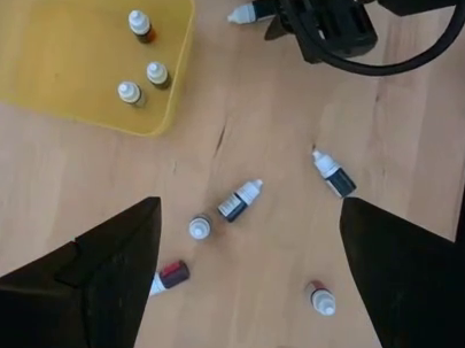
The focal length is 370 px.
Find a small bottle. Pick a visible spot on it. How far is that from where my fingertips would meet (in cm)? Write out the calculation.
Where the fingertips would meet: at (244, 217), depth ≈ 11.0 cm
Small bottle: at (231, 209), depth ≈ 33.6 cm
Ahead = object depth − fingertip depth = 33.6 − 11.0 = 22.6 cm
Right of the fingertips ≈ 0.9 cm
Down from the fingertips ≈ 3.3 cm
Distance = √(ahead² + right² + down²) = √(22.6² + 0.9² + 3.3²) = 22.9 cm
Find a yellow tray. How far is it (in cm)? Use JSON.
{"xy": [49, 51], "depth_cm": 37.4}
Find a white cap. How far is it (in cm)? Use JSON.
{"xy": [139, 20], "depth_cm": 32.6}
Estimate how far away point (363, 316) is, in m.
0.343
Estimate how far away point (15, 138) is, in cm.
37.1
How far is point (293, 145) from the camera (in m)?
0.356
